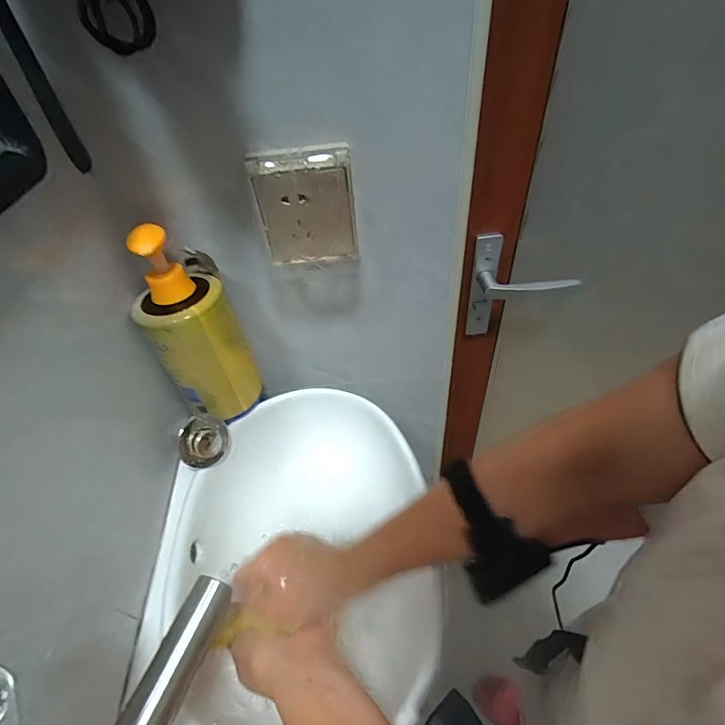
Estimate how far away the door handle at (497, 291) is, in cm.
59.7
